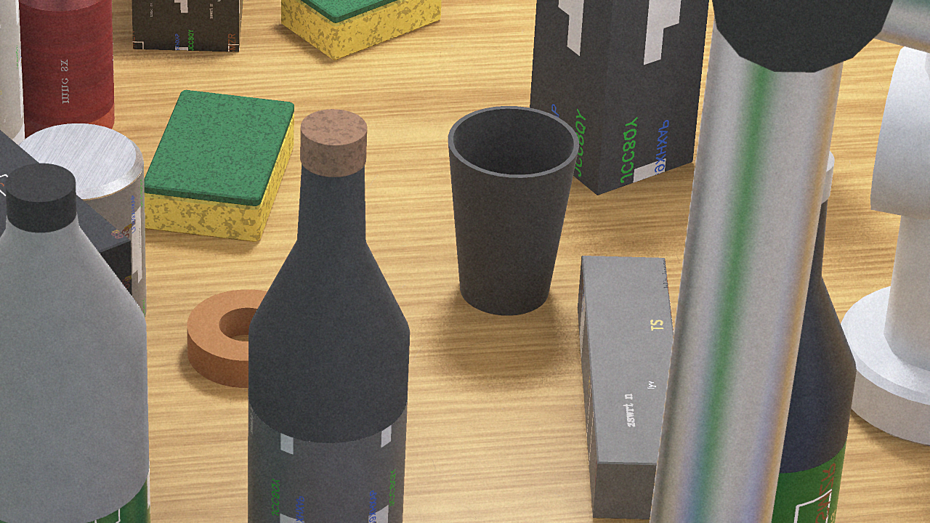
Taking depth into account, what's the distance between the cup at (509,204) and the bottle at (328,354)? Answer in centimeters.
About 33 cm
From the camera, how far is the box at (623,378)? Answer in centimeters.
About 169 cm
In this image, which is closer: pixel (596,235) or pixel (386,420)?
Pixel (386,420)
